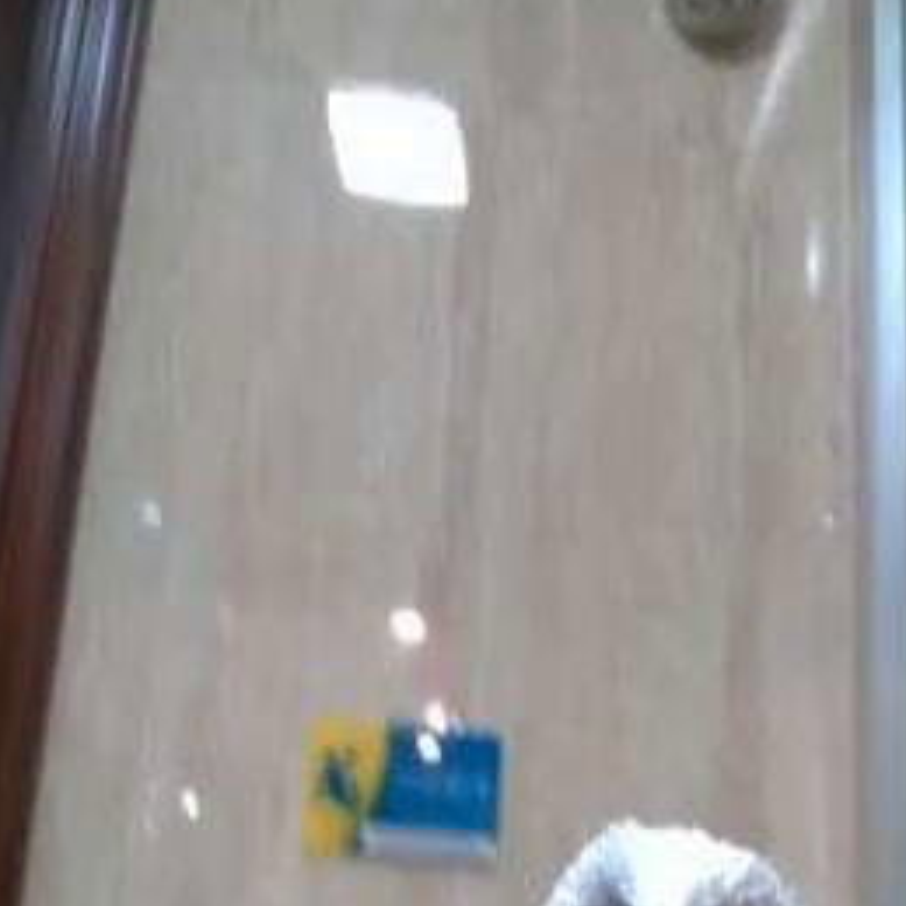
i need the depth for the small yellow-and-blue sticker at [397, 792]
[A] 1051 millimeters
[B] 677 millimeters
[B] 677 millimeters
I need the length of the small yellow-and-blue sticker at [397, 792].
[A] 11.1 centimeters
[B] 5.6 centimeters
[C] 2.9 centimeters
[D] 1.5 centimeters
[A] 11.1 centimeters
